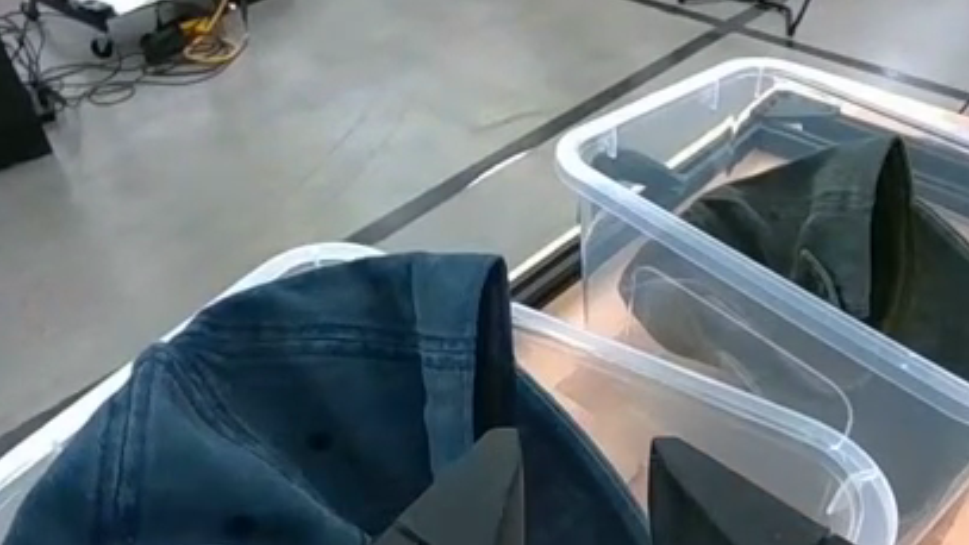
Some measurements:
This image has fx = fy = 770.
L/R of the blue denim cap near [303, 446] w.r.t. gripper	Left.
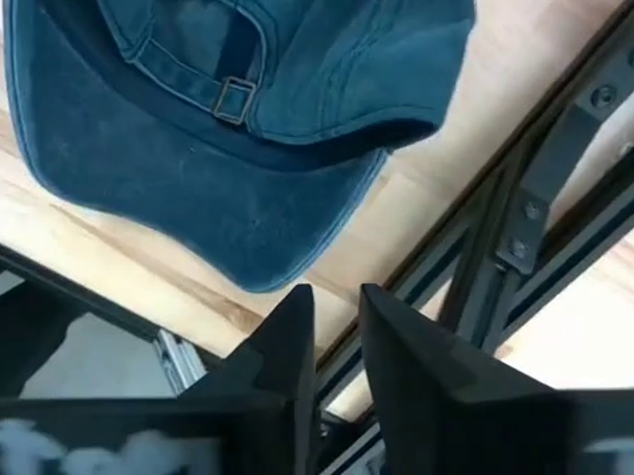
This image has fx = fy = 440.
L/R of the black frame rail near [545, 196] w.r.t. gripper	Right.
